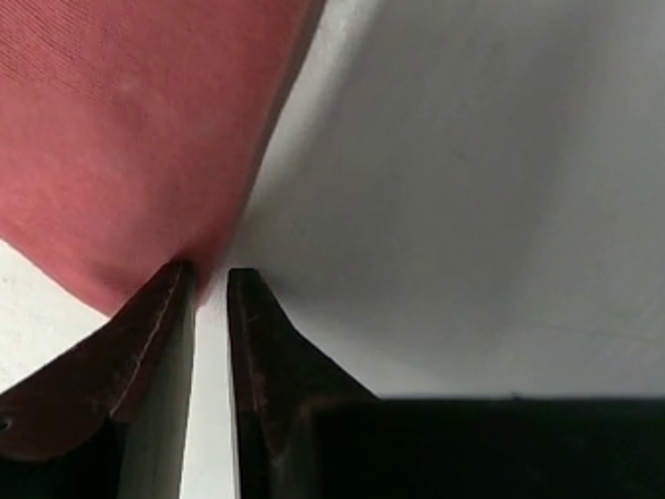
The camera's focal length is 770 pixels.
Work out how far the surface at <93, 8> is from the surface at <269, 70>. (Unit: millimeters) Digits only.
32
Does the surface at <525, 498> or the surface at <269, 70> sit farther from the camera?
surface at <269, 70>
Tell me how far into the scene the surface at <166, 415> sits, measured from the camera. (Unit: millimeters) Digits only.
116
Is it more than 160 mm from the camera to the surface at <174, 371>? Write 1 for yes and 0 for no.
0
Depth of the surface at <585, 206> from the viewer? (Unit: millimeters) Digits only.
118
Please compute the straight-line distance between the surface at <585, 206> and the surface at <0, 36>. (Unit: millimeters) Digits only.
103
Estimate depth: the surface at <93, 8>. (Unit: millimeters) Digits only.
122
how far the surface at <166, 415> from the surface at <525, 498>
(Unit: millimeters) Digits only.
89
